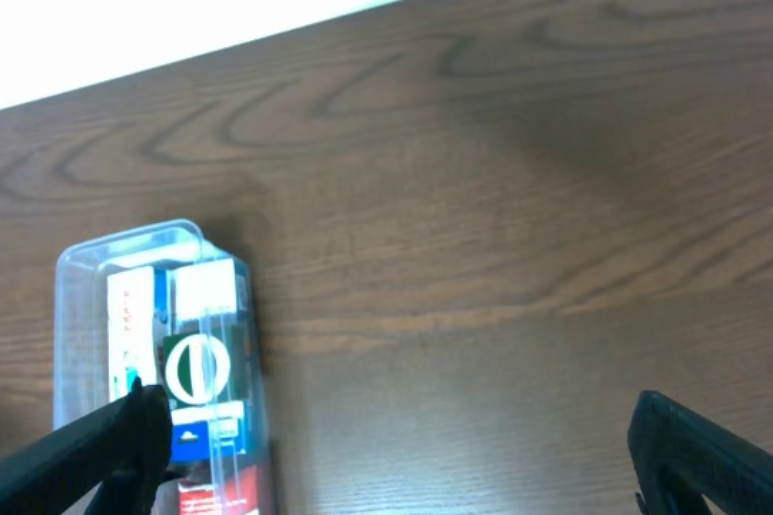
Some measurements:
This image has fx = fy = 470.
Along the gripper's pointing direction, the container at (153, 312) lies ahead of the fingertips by twenty-seven centimetres.
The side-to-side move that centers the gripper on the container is twenty-one centimetres left.
